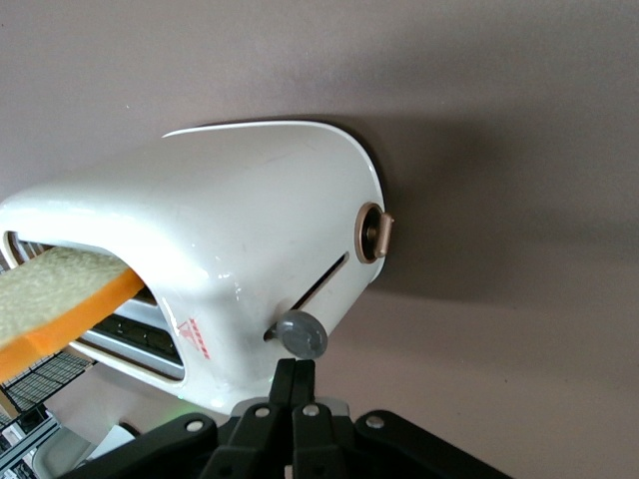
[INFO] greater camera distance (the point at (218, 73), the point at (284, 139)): The point at (218, 73)
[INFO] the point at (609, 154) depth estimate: 0.203 m
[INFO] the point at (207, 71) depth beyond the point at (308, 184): 0.101 m
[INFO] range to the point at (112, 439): 0.881 m
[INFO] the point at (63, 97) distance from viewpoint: 0.423 m
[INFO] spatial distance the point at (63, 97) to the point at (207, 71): 0.228 m
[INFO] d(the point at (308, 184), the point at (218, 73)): 0.159 m
